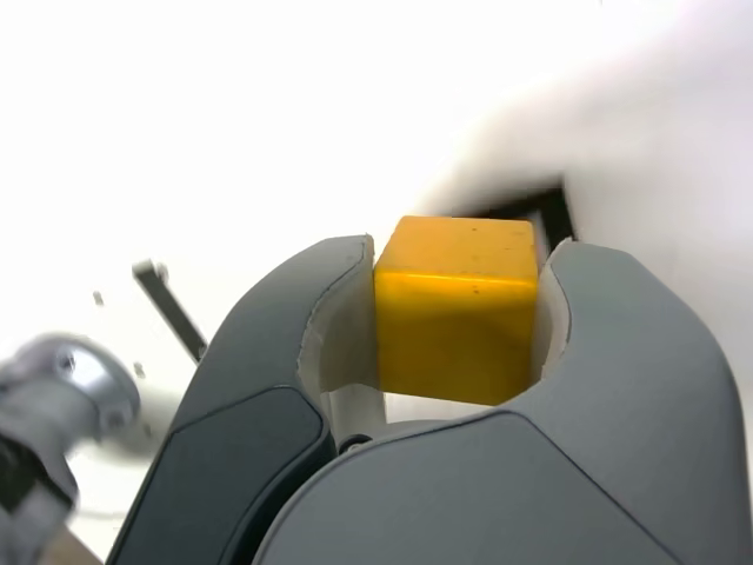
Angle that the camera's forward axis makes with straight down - 29 degrees
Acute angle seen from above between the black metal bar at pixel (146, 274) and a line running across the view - 65 degrees
